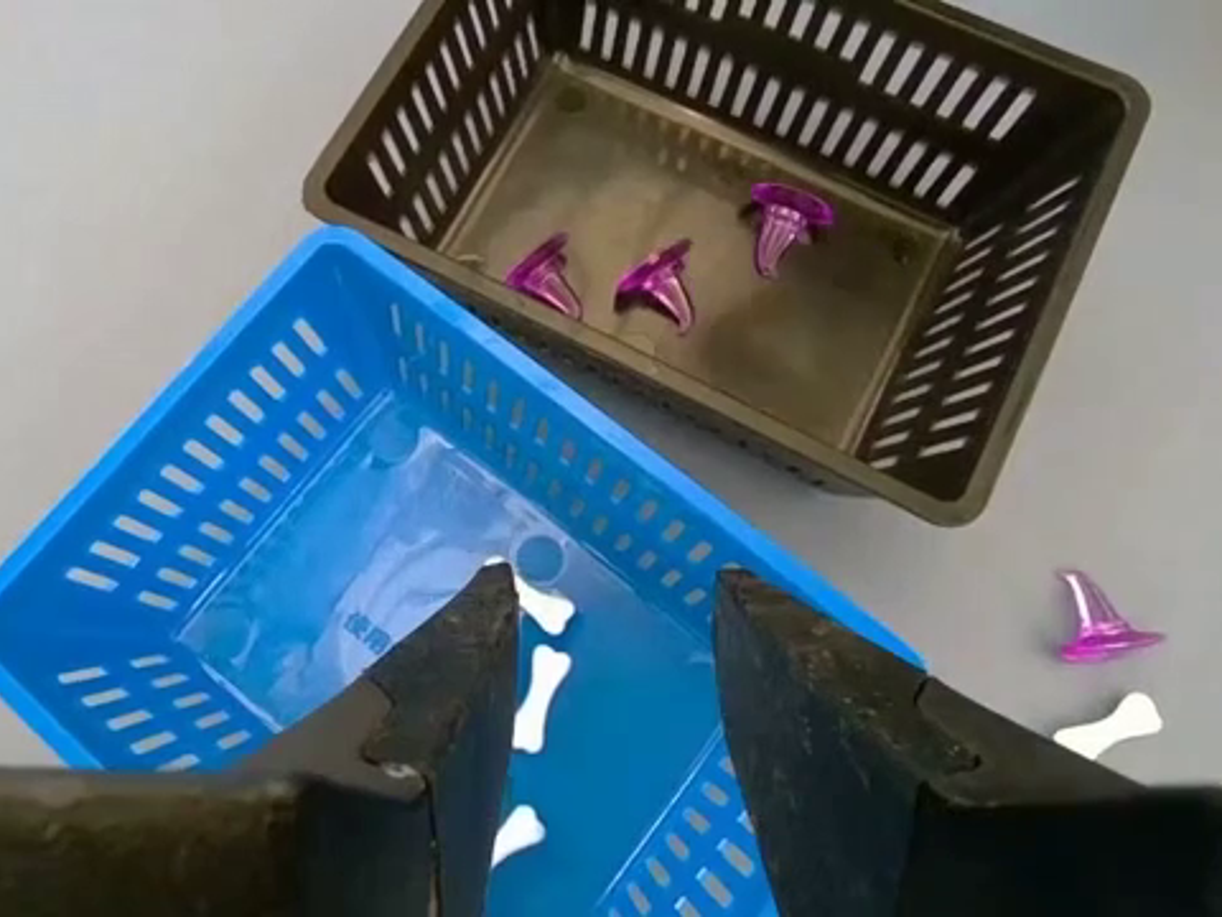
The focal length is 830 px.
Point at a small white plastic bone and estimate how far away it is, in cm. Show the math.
Position in the image: (548, 663)
Endpoints: (523, 749), (556, 650)
Apparent size = √((556 − 523)² + (749 − 650)²) = 104 px
Actual size ≈ 2.5 cm
Distance from the camera = focal length × actual size ÷ apparent size = 830 × 2.5 ÷ 104 = 20.0 cm
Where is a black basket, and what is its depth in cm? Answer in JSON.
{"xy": [589, 115], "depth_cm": 24.1}
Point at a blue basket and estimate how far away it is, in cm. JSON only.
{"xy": [362, 454], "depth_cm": 22.0}
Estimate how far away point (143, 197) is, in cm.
24.1
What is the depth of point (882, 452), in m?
0.20
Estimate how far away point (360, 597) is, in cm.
21.2
